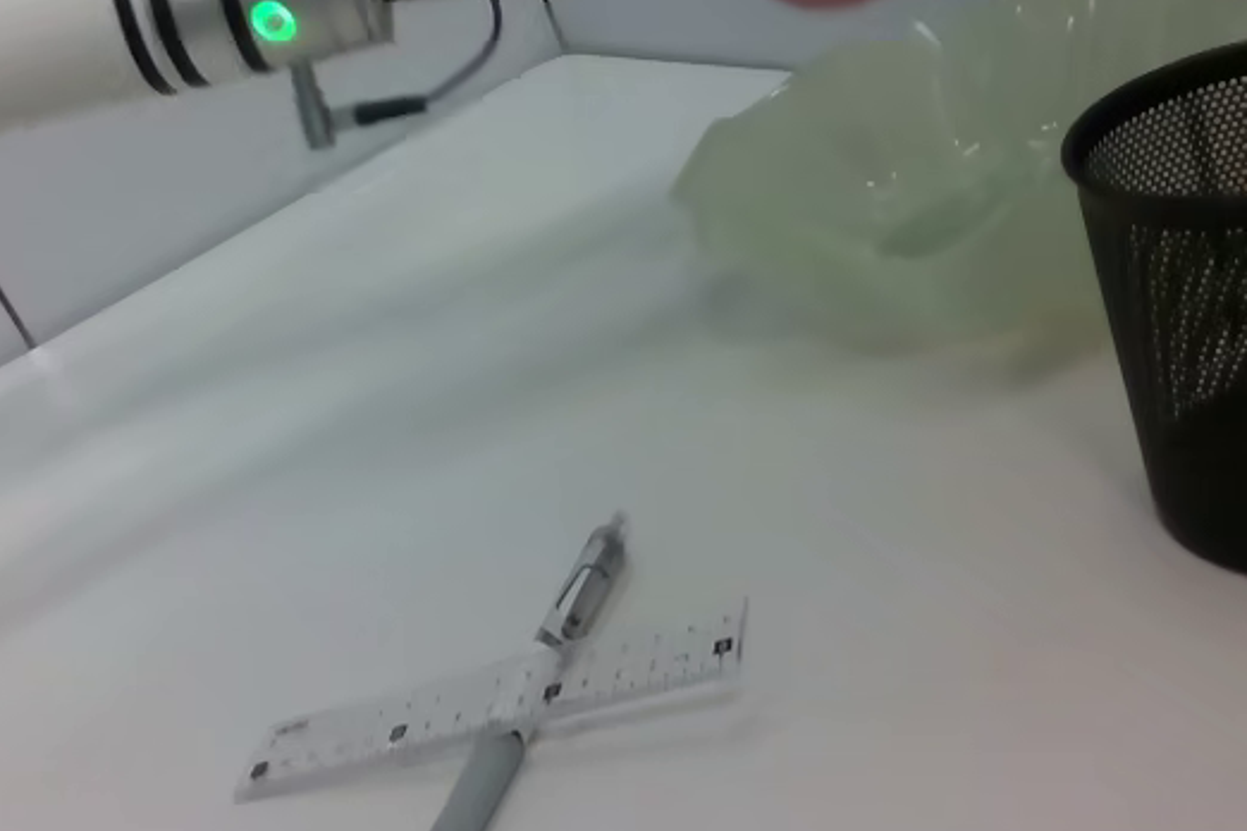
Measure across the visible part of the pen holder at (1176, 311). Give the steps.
True span ≈ 10.7 cm
Edge pixels: (1153, 72), (1153, 497)
Span in the image = 497 − 72 = 425 px
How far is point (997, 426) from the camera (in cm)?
44.2
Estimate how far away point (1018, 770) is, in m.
0.327
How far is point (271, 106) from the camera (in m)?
0.915
